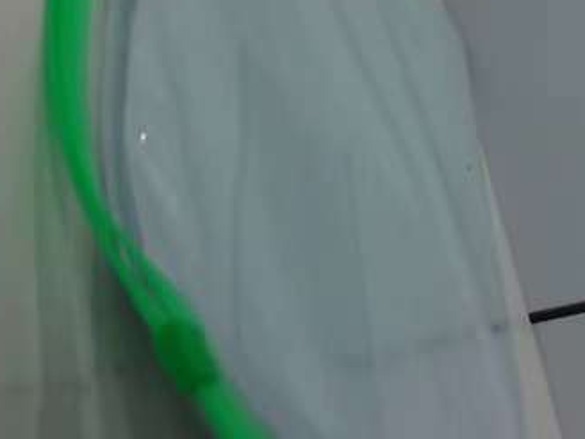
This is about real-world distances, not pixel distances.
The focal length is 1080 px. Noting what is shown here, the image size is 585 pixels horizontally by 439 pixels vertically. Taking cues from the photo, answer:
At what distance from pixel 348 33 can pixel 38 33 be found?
16.1 centimetres

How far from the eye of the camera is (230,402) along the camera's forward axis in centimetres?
25.5

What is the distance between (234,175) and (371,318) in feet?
0.24

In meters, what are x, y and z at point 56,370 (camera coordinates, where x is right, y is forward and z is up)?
(-0.046, 0.211, -0.029)

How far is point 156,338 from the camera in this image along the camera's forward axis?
239mm

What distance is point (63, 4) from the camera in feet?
0.79

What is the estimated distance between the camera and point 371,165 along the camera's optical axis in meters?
0.36

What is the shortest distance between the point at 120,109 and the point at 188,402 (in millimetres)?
69

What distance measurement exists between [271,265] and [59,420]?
3.62 inches

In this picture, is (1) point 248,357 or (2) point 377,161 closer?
(1) point 248,357

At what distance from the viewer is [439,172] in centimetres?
41.5

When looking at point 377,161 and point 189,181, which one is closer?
point 189,181

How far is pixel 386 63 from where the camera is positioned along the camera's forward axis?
1.296ft

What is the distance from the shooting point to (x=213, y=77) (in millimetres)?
287

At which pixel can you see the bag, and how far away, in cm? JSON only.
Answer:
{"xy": [313, 191], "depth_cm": 31.8}

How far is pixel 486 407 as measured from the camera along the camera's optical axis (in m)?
0.39

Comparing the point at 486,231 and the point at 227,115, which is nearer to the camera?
the point at 227,115

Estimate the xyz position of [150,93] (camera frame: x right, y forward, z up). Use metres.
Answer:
(-0.034, 0.260, 0.031)

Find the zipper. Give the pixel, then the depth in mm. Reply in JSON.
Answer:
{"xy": [81, 65], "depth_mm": 241}
